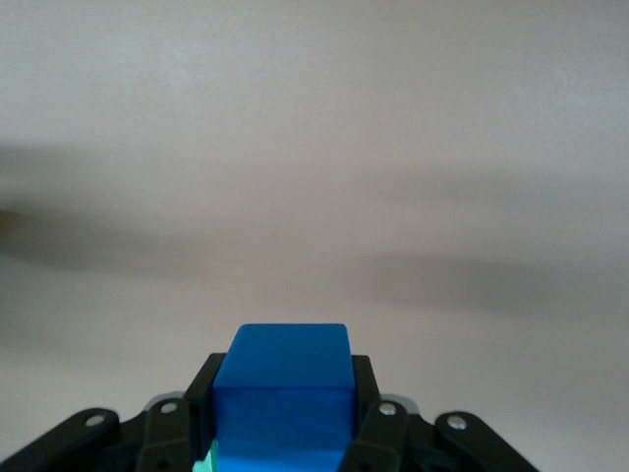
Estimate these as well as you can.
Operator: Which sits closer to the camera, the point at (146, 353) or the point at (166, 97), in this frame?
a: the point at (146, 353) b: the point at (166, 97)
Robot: b
